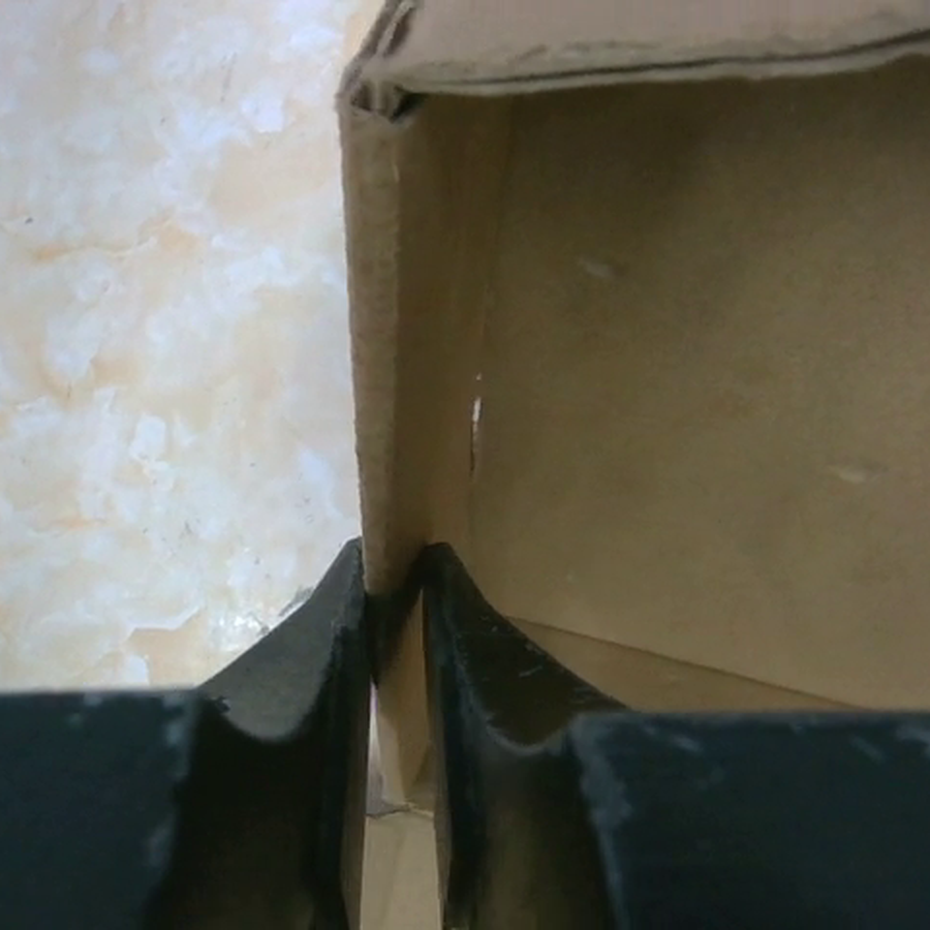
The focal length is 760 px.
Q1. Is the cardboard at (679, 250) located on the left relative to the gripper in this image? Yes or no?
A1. No.

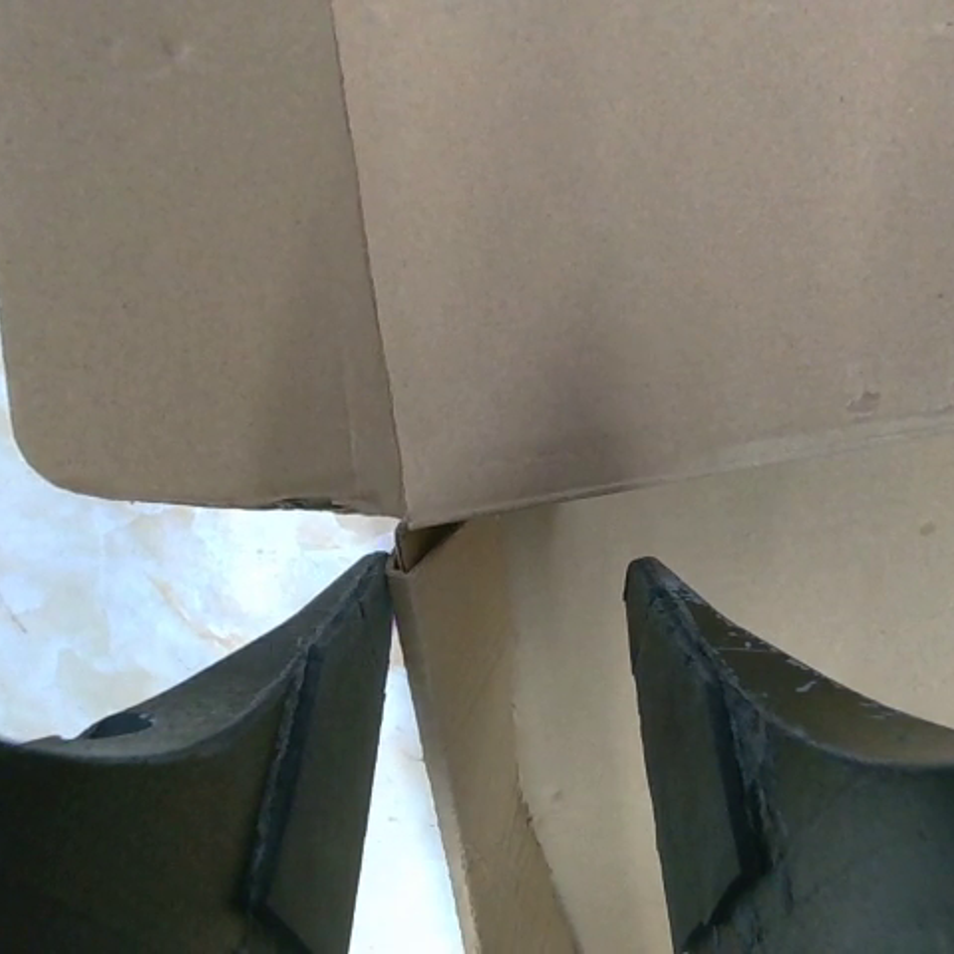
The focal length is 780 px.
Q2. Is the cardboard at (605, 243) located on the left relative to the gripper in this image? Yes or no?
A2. No.

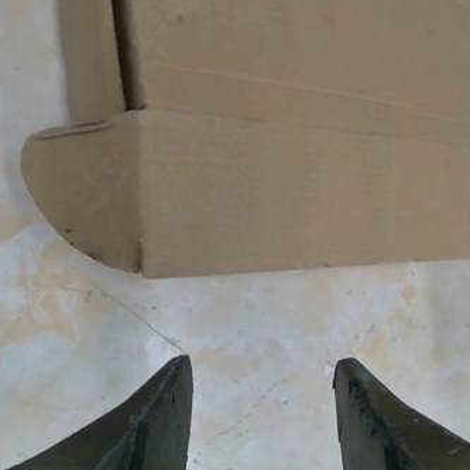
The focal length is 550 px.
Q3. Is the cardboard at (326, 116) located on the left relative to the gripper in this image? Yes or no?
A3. No.

